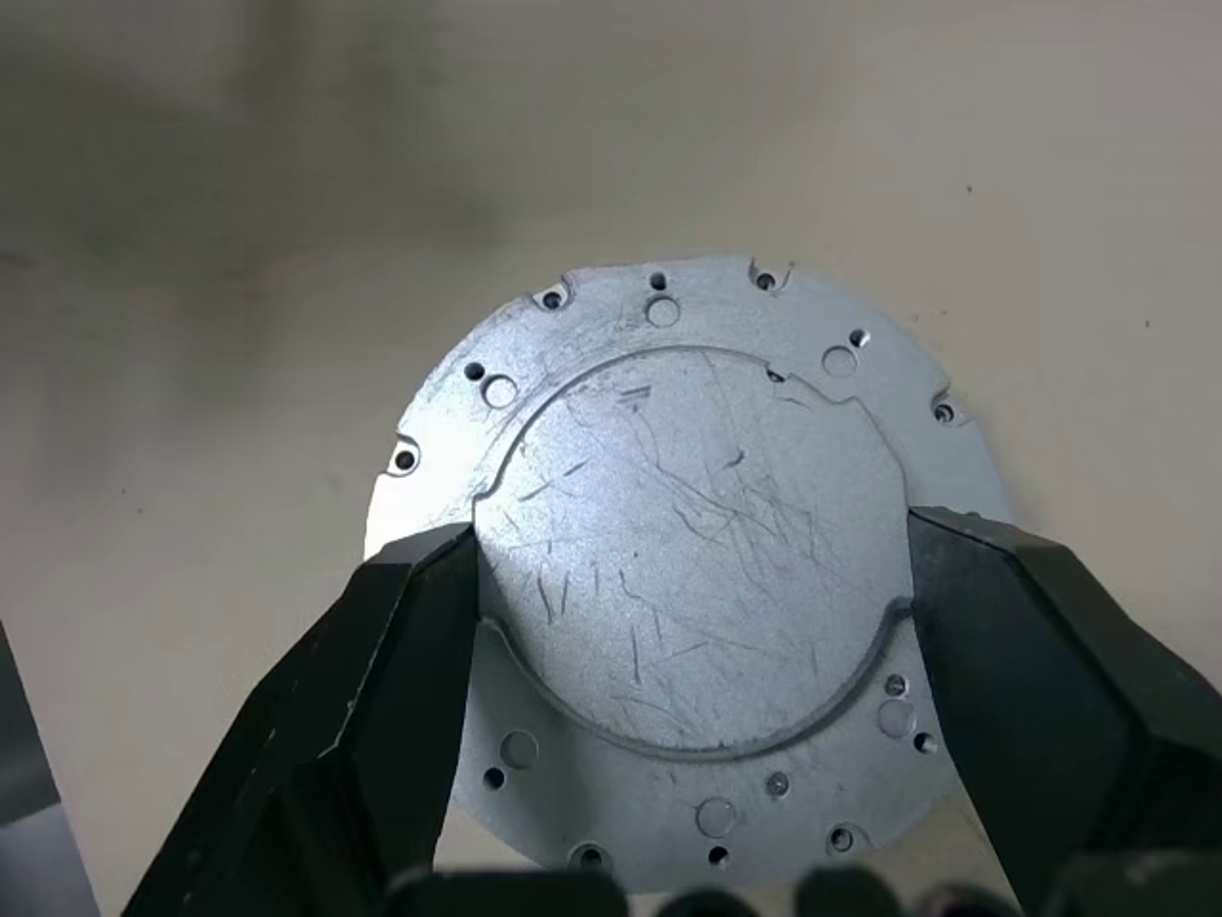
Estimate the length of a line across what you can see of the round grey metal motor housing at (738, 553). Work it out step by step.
Physical size ≈ 7.4 cm
Edges: (476, 649), (991, 462)
Apparent size = sqrt((991 - 476)^2 + (649 - 462)^2) = 548 px
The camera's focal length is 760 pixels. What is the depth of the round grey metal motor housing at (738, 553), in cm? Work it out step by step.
Distance = focal length * physical size / apparent size = 760 * 7.4 / 548 = 10.3 cm
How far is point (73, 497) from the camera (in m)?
0.142
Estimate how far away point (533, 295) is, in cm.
11.0
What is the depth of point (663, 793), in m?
0.093
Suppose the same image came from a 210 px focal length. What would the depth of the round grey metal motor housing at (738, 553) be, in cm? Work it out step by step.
Distance = focal length * physical size / apparent size = 210 * 7.4 / 548 = 2.8 cm
